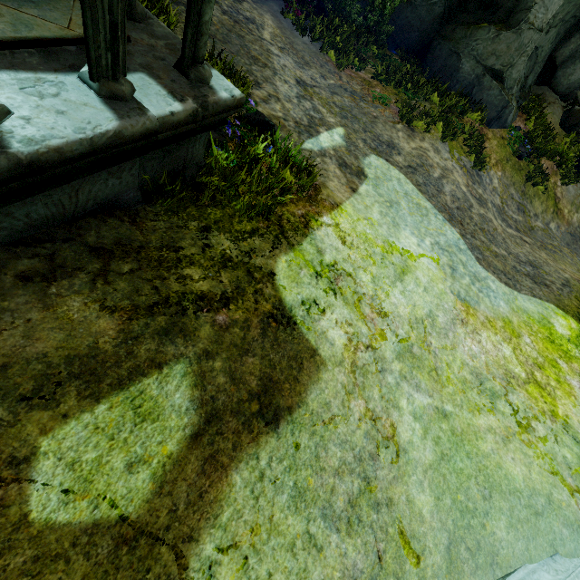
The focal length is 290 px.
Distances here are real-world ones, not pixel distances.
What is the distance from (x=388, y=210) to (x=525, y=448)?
364 cm

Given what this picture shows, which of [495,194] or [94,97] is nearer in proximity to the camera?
[94,97]

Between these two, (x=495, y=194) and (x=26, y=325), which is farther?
(x=495, y=194)

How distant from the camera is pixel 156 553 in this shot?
1.55 m

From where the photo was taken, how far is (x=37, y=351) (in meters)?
1.56

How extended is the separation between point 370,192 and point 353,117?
9.08 feet

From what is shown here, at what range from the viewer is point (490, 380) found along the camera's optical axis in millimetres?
3641

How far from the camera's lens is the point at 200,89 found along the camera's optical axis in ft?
6.92

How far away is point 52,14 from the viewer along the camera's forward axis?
5.75 ft

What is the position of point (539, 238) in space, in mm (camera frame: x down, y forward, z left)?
(-1505, 8523, -7338)

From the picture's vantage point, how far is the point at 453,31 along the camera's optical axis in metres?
8.66

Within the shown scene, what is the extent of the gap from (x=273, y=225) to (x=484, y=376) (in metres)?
3.22

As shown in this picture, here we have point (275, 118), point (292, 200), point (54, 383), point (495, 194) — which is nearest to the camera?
point (54, 383)

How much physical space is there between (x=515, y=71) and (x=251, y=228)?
1039cm

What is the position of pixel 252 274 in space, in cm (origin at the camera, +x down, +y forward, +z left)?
(-15, 267, 35)

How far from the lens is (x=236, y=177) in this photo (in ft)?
10.5

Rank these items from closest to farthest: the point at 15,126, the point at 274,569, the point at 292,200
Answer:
1. the point at 15,126
2. the point at 274,569
3. the point at 292,200

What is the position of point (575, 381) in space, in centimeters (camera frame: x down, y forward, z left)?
(136, 430, -422)

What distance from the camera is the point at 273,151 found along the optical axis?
12.4 feet

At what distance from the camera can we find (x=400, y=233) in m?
4.67

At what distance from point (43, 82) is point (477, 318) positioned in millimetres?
5228

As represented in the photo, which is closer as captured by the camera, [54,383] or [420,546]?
[54,383]

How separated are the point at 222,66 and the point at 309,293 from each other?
373cm
